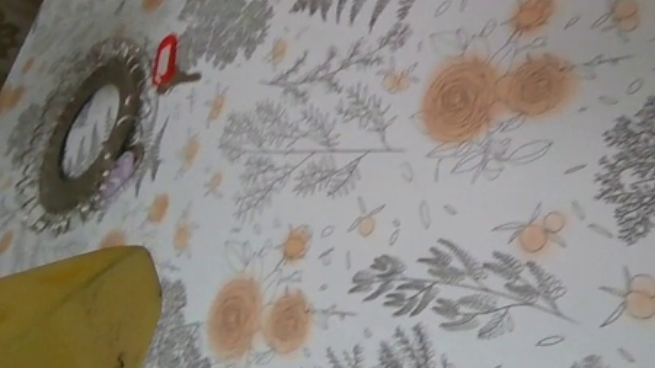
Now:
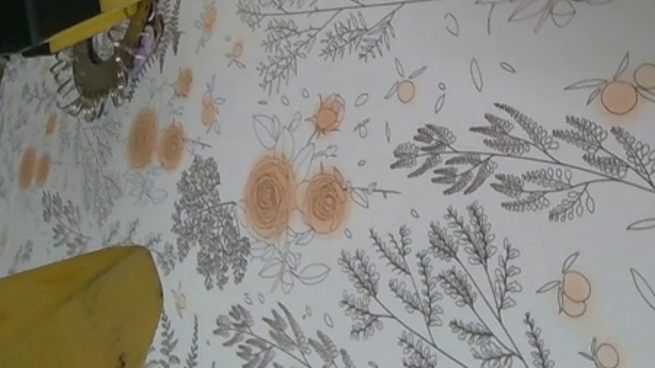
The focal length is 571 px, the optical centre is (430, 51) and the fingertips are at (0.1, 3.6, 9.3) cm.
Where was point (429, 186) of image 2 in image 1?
[381, 309]
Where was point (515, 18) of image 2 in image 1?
[457, 170]
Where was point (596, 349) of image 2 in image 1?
out of view
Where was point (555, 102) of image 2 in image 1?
[485, 240]
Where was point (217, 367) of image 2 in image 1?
out of view
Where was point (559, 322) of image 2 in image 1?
out of view
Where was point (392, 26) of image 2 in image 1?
[357, 170]
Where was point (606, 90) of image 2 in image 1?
[523, 232]
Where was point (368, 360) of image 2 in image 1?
out of view
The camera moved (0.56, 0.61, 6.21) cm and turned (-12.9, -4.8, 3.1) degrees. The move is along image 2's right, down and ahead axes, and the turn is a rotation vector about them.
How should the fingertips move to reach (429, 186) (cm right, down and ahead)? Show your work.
In image 1: (381, 309)
Lens distortion: small, but there's too little parallax to triangulate reliably
Estimated depth ≈ 21.8 cm
Right of the camera = (x - centre x) × depth / focal length = (429 - 430) × 21.8 / 571 = 0.0 cm
Down from the camera = (y - centre y) × depth / focal length = (186 - 51) × 21.8 / 571 = 5.2 cm
From the fingertips = (right, down, depth) - fingertips = (0.0, 5.2, 21.8) - (0.1, 3.6, 9.3) = (-0.1, 1.6, 12.5) cm
If I closed now, would that point be between the fingertips? no
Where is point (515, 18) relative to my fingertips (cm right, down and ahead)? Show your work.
In image 1: (457, 170)
Lens distortion: small, but there's too little parallax to triangulate reliably
Estimated depth ≈ 20.9 cm
Right of the camera = (x - centre x) × depth / focal length = (515 - 430) × 20.9 / 571 = 3.1 cm
Down from the camera = (y - centre y) × depth / focal length = (18 - 51) × 20.9 / 571 = -1.2 cm
From the fingertips = (right, down, depth) - fingertips = (3.1, -1.2, 20.9) - (0.1, 3.6, 9.3) = (3.0, -4.8, 11.6) cm
If I closed now, would that point be between the fingertips? no
